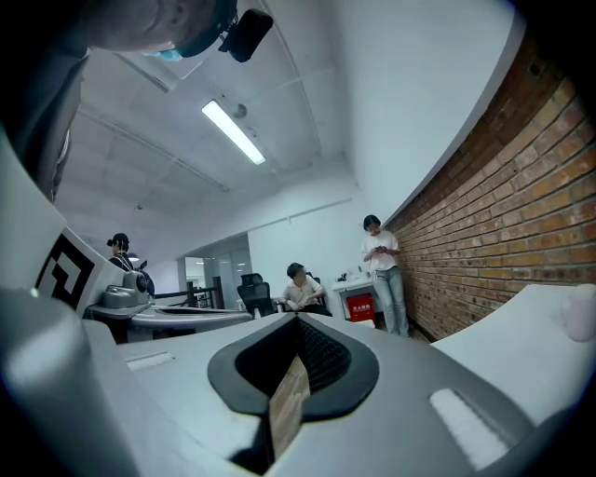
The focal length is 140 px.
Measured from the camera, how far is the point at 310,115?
5.203 feet

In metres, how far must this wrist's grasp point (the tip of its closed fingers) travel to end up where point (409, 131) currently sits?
1.084

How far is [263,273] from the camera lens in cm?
265.9

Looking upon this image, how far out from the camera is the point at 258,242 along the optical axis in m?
2.756

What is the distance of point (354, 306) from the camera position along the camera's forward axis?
1.701 metres

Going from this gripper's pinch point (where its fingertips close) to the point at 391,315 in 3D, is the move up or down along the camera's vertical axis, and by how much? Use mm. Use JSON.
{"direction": "down", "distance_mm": 741}

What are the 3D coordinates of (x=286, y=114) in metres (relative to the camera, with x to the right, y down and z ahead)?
(-0.175, -1.742, 1.540)

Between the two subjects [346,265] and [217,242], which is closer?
[346,265]

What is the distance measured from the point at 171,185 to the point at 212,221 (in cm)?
127.6

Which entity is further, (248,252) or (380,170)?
(248,252)

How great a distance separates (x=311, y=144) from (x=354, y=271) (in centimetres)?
228.7

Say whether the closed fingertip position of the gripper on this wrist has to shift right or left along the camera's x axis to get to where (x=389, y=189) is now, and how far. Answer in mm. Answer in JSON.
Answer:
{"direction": "right", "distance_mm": 872}

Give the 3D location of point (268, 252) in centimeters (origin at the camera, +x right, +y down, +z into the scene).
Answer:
(-58.7, 21.2, 266.9)

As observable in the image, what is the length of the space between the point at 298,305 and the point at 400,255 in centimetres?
149.4

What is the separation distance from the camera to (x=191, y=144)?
1.646 m

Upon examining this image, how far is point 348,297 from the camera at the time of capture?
72.12 inches

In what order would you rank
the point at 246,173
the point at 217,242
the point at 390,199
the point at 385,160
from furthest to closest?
the point at 217,242 > the point at 246,173 > the point at 390,199 > the point at 385,160

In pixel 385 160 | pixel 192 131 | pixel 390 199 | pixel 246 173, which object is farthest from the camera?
pixel 246 173

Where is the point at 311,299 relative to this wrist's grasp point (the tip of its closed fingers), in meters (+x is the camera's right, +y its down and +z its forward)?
(0.177, 0.750, 1.738)

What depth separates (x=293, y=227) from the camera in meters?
2.567

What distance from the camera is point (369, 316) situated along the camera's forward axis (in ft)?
5.280

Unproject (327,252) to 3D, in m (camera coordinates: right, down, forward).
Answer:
(0.475, 0.201, 2.332)

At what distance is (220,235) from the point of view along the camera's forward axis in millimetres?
3011

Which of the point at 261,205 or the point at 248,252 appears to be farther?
the point at 248,252

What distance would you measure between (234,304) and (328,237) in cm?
272.6

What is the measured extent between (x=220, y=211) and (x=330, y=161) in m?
2.715

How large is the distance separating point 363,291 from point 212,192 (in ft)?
12.685
